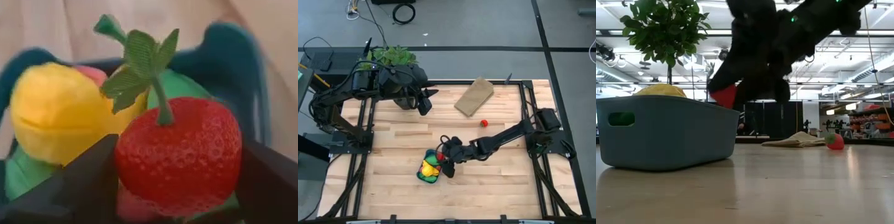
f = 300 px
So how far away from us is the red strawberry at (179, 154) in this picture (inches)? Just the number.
3.4
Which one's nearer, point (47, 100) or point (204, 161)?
point (204, 161)
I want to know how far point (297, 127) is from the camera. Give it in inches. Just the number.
6.9
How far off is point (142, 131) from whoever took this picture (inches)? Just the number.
3.7
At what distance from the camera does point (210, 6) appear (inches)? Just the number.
9.1
